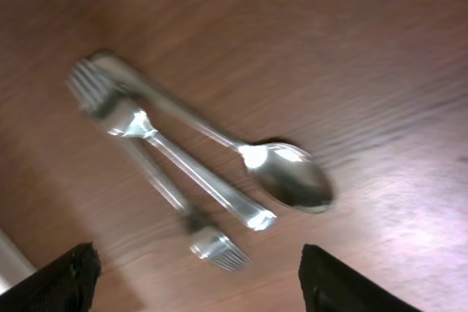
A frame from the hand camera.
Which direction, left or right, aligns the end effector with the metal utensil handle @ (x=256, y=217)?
Confirmed: right.
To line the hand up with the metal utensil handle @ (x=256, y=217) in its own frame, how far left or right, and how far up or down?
You'd move 4.8cm right and 6.8cm down.
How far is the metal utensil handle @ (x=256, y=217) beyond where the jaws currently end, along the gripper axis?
Something like 11.3cm.
